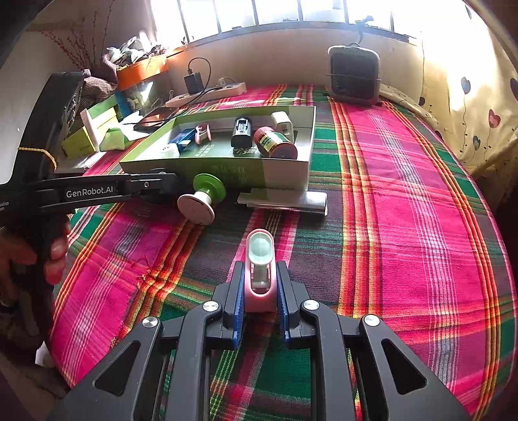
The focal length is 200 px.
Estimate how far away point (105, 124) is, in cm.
47.0
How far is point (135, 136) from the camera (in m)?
0.344
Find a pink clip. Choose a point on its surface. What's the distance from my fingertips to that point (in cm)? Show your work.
Where the fingertips would meet: pixel (259, 272), depth ~ 12.9 cm
Pink clip: pixel (261, 300), depth ~ 10.2 cm
Ahead = object depth - fingertip depth = 10.2 - 12.9 = -2.7 cm
Right of the fingertips ~ 0.1 cm
Down from the fingertips ~ 0.8 cm
Straight-line distance = sqrt(ahead**2 + right**2 + down**2) = sqrt((-2.7)**2 + 0.1**2 + 0.8**2) = 2.8 cm
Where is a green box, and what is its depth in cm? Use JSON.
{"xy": [243, 167], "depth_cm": 16.9}
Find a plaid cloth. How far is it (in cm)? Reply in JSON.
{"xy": [407, 246], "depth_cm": 12.2}
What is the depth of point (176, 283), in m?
0.134
